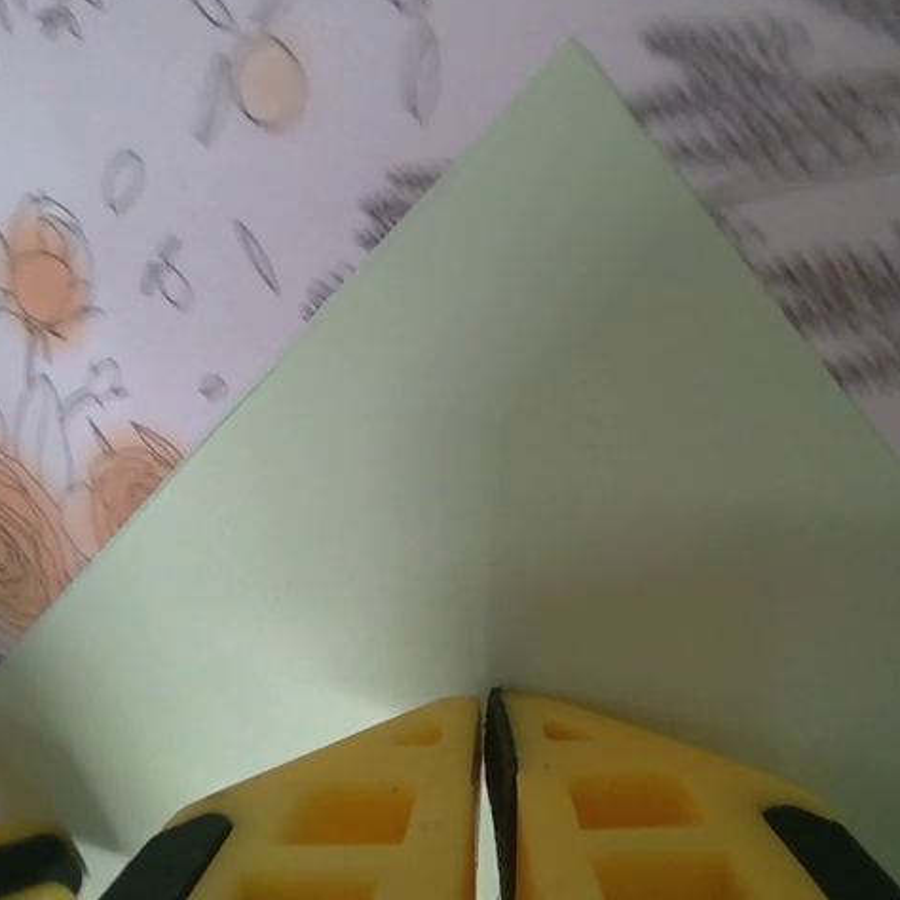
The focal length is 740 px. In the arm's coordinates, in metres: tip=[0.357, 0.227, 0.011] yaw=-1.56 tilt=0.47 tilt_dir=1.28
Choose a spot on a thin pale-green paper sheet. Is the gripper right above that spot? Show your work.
Thin pale-green paper sheet: pixel (553, 462)
Where the gripper would land: (495, 726)
Gap right in the image: about 0.008 m
Gap up in the image: about 0.036 m
Image right, in the arm's axes = (cos(yaw), sin(yaw)) = (cos(-1.56), sin(-1.56)) = (0.011, -1.000)
Image up, in the arm's axes = (-sin(yaw), cos(yaw)) = (1.000, 0.011)
Move = gap right * image right + gap up * image up = 0.008 * (0.011, -1.000) + 0.036 * (1.000, 0.011) = (0.036, -0.008) m
New position = tip + move = (0.357, 0.227) + (0.036, -0.008) = (0.393, 0.219) m
Distance to move = sqrt(0.036^2 + (-0.008)^2) = 0.037 m
Lined up (within 0.02 m)? 0.037 >= 0.02, so no
